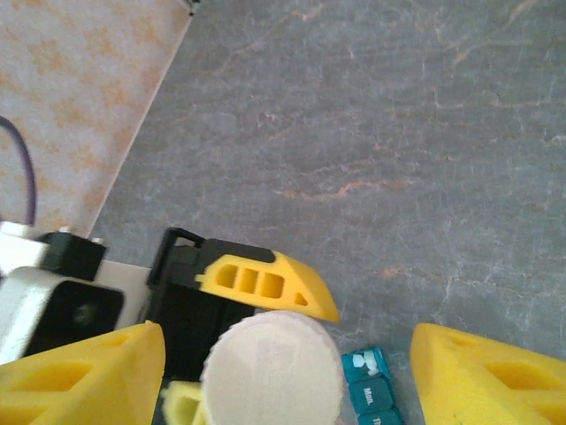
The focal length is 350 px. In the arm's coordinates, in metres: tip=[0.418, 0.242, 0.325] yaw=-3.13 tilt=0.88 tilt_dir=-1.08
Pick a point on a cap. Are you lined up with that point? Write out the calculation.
Cap: pixel (271, 367)
Spot straight below the gripper: (307, 337)
Error right in the image ~ -0.010 m
Error up in the image ~ -0.009 m
Image right, in the arm's axes = (cos(yaw), sin(yaw)) = (cos(-3.13), sin(-3.13)) = (-1.000, -0.012)
Image up, in the arm's axes = (-sin(yaw), cos(yaw)) = (0.012, -1.000)
Move = error right * image right + error up * image up = -0.010 * (-1.000, -0.012) + (-0.009) * (0.012, -1.000) = (0.010, 0.009) m
Goal = tip + move = (0.418, 0.242) + (0.010, 0.009) = (0.428, 0.251) m
Distance to move = sqrt(0.010**2 + 0.009**2) = 0.013 m
Lined up (within 0.02 m)? 0.013 < 0.02, so yes
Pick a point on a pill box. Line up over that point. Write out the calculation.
Pill box: pixel (370, 390)
Spot straight below the gripper: (307, 337)
Error right in the image ~ -0.064 m, after correcting for the viewing angle (in raw pixels, the point is right of the landing spot)
Error up in the image ~ -0.064 m
Image right, in the arm's axes = (cos(yaw), sin(yaw)) = (cos(-3.13), sin(-3.13)) = (-1.000, -0.012)
Image up, in the arm's axes = (-sin(yaw), cos(yaw)) = (0.012, -1.000)
Move = error right * image right + error up * image up = -0.064 * (-1.000, -0.012) + (-0.064) * (0.012, -1.000) = (0.063, 0.065) m
Goal = tip + move = (0.418, 0.242) + (0.063, 0.065) = (0.481, 0.307) m
Distance to move = sqrt(0.063**2 + 0.065**2) = 0.091 m
Lined up before moving (within 0.02 m)? 0.091 >= 0.02, so no
